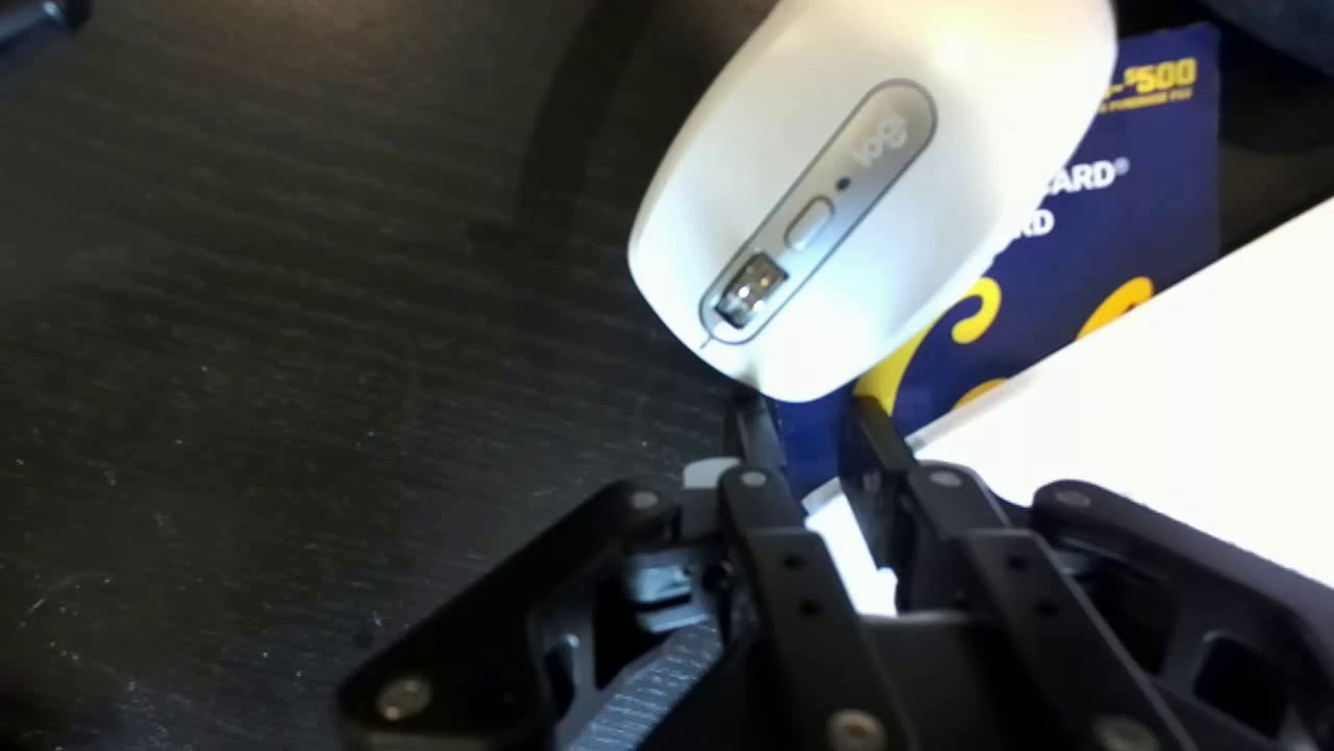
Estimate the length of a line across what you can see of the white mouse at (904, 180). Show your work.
Real size ≈ 5.7 cm
Endpoints: (736, 53), (999, 251)
Size in the image = √((999 − 736)² + (251 − 53)²) = 329 px
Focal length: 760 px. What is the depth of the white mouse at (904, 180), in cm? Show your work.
Depth = focal length × real size / size in the image = 760 × 5.7 / 329 = 13.2 cm
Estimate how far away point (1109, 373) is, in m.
0.17
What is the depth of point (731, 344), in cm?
15.0
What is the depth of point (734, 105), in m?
0.13
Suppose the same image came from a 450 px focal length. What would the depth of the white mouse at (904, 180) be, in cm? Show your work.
Depth = focal length × real size / size in the image = 450 × 5.7 / 329 = 7.8 cm
